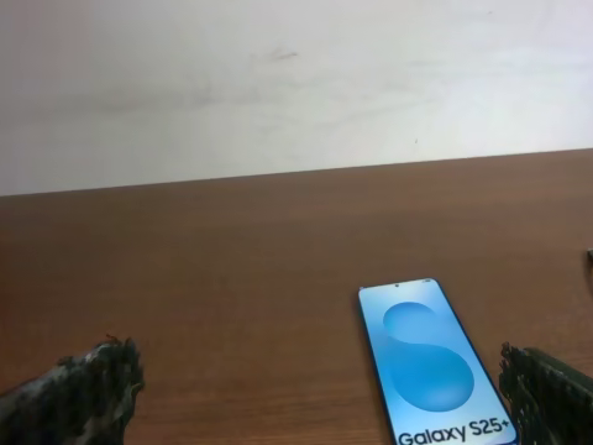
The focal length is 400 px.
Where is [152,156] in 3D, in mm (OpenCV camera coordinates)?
(-217, -101, 628)

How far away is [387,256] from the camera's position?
412 millimetres

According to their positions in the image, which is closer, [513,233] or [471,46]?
[513,233]

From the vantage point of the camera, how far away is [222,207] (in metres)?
0.56

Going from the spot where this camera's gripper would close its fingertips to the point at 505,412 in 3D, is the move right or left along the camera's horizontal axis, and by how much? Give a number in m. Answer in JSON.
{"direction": "right", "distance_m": 0.125}

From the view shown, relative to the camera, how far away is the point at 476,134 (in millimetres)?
579

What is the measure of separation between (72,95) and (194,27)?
20.6 centimetres

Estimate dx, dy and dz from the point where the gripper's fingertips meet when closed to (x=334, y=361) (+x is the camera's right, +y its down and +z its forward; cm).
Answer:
(2.3, 7.3, 21.2)

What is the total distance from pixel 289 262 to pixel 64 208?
38.8 cm

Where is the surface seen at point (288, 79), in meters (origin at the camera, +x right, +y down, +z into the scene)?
(-0.010, -0.197, 0.557)

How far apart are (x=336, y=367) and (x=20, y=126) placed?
1.940 feet

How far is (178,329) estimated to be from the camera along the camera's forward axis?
1.185ft

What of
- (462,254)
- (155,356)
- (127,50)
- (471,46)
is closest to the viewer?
(155,356)

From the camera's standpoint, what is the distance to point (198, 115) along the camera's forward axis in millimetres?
591

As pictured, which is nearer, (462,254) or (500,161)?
(462,254)

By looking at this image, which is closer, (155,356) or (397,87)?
(155,356)

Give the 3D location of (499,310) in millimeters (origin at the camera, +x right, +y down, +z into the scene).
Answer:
(172, 75, 326)

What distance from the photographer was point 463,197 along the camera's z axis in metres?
0.50

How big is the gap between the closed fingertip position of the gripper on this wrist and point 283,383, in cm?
21.8

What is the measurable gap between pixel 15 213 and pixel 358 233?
51.4cm

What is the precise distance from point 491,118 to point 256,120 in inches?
13.54

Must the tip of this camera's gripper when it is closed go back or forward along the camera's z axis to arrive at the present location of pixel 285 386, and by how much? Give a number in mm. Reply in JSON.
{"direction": "forward", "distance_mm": 198}

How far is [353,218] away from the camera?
0.49 m

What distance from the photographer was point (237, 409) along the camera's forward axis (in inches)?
11.15

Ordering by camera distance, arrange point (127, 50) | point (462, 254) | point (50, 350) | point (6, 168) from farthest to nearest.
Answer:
point (6, 168) → point (127, 50) → point (462, 254) → point (50, 350)

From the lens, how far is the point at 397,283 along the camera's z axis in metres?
0.36

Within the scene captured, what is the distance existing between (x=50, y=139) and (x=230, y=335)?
47.1 cm
